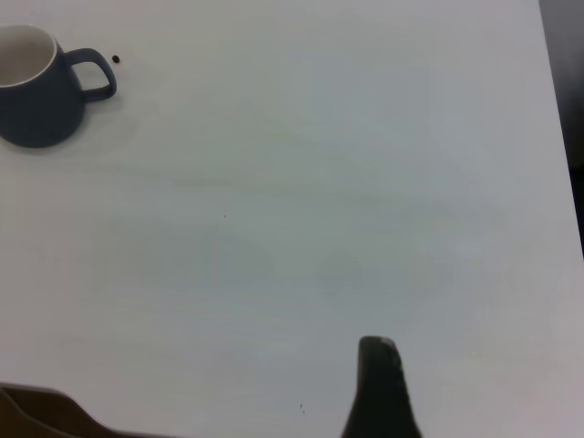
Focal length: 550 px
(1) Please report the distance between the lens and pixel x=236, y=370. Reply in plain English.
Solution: Roughly 45.8 cm.
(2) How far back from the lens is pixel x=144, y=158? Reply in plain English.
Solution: Maybe 55.4 cm.
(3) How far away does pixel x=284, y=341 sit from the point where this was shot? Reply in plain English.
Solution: I'd say 47.2 cm.
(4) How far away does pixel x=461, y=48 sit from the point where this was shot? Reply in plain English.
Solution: Its depth is about 64.3 cm.
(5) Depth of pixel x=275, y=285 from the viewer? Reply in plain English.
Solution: 49.6 cm, roughly.
